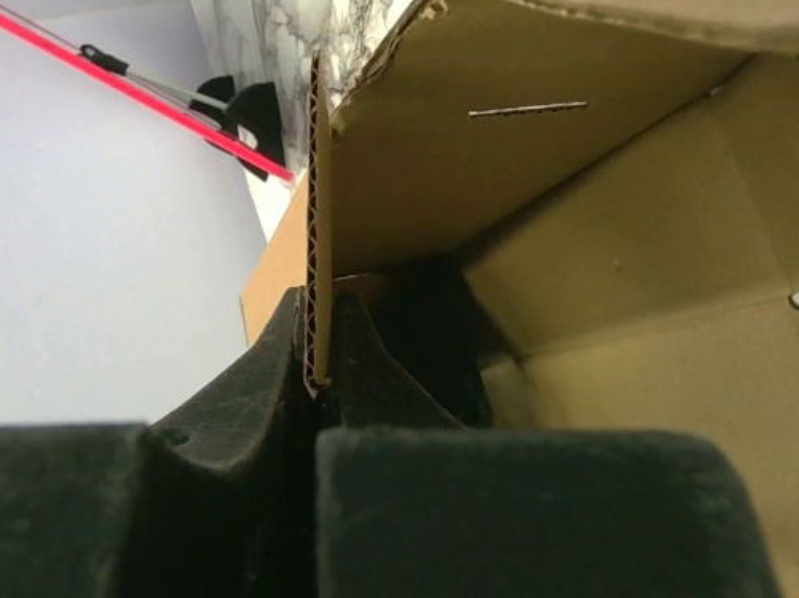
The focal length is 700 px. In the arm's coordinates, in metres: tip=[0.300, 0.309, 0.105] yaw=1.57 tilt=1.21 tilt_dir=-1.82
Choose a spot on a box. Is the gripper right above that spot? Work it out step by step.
Box: at (579, 134)
Where the gripper would land: (678, 211)
Error right in the picture ≈ -0.018 m
Error up in the picture ≈ 0.018 m
Picture right, in the arm's axes = (cos(yaw), sin(yaw)) = (cos(1.57), sin(1.57)) = (0.001, 1.000)
Picture up, in the arm's axes = (-sin(yaw), cos(yaw)) = (-1.000, 0.001)
Move = error right · picture right + error up · picture up = -0.018 · (0.001, 1.000) + 0.018 · (-1.000, 0.001) = (-0.018, -0.018) m
New position = tip + move = (0.300, 0.309) + (-0.018, -0.018) = (0.282, 0.291) m
Length of the move = √((-0.018)² + (-0.018)²) = 0.025 m
Lined up (within 0.02 m)? 0.025 ≥ 0.02, so no
